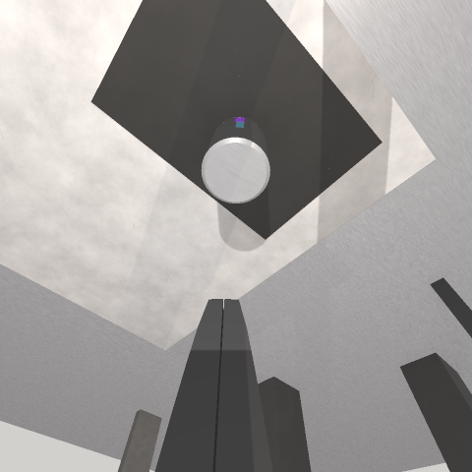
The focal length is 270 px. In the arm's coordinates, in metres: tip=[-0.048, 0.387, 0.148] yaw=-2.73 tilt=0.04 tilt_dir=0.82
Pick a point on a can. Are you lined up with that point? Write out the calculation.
Can: pixel (236, 161)
Going straight down, the gripper lands at: (236, 178)
Offset right in the image ≈ 0.000 m
Offset up in the image ≈ 0.018 m
Image right, in the arm's axes = (cos(yaw), sin(yaw)) = (cos(-2.73), sin(-2.73)) = (-0.916, -0.400)
Image up, in the arm's axes = (-sin(yaw), cos(yaw)) = (0.400, -0.916)
Move = offset right · image right + offset up · image up = 0.000 · (-0.916, -0.400) + 0.018 · (0.400, -0.916) = (0.007, -0.016) m
Target = tip + move = (-0.048, 0.387) + (0.007, -0.016) = (-0.041, 0.371) m
Length of the move = √(0.007² + (-0.016)²) = 0.017 m
Lined up (within 0.02 m)? 0.017 < 0.02, so yes
